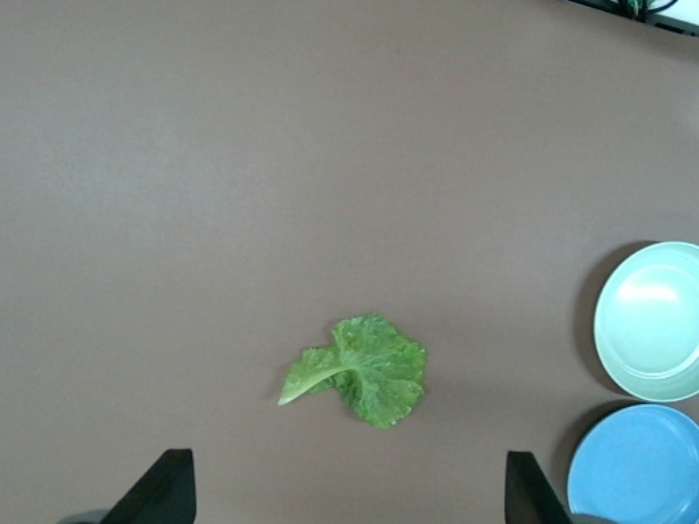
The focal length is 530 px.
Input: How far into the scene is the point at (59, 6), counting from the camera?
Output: 0.582 metres
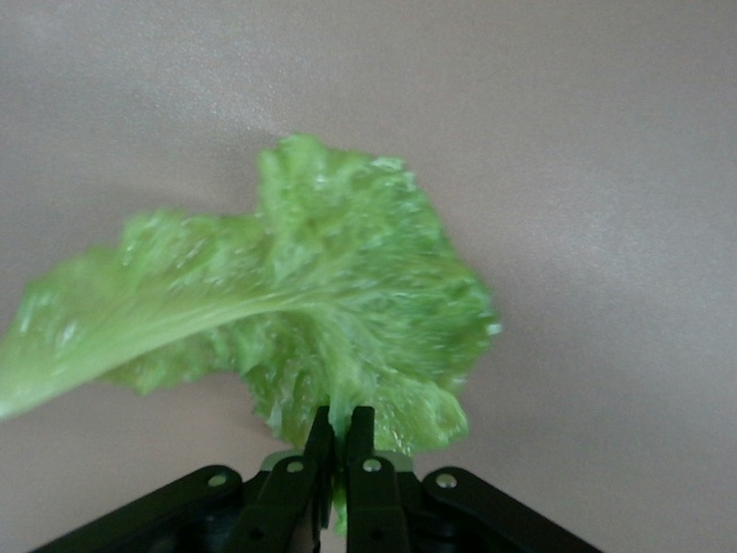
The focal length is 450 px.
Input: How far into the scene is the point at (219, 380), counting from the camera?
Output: 0.183 metres
